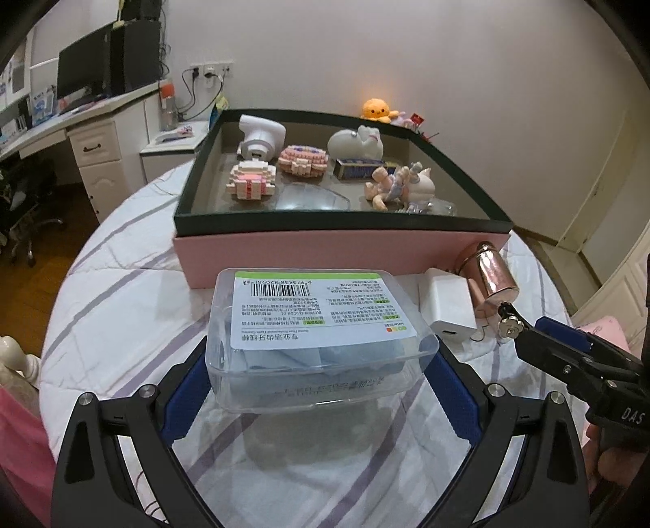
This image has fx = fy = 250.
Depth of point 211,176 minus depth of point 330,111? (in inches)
-37.2in

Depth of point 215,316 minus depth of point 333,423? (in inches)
-1.0in

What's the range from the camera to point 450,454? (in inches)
4.0in

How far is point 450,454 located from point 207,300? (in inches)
7.1in

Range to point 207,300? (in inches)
5.9in

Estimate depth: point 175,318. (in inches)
5.3in

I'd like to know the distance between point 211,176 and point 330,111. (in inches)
47.9in

